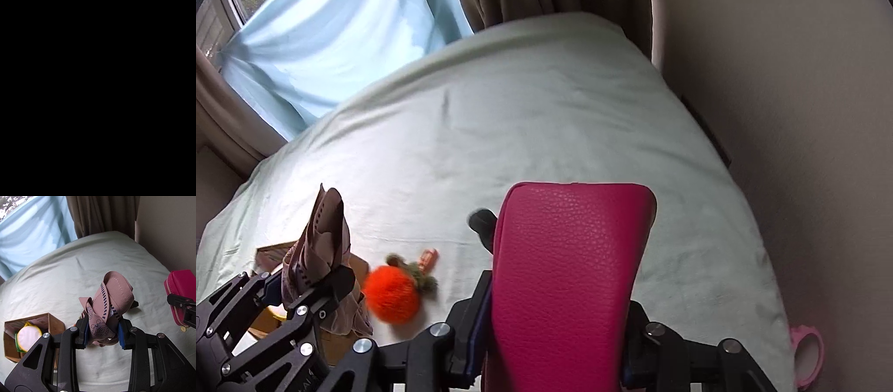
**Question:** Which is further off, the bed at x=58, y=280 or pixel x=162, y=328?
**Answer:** The bed at x=58, y=280.

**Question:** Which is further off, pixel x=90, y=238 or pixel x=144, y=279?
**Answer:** Pixel x=90, y=238.

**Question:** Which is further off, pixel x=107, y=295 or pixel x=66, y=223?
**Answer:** Pixel x=66, y=223.

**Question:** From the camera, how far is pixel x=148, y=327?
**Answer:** 258 mm.

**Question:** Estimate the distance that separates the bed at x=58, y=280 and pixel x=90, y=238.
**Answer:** 394 mm.

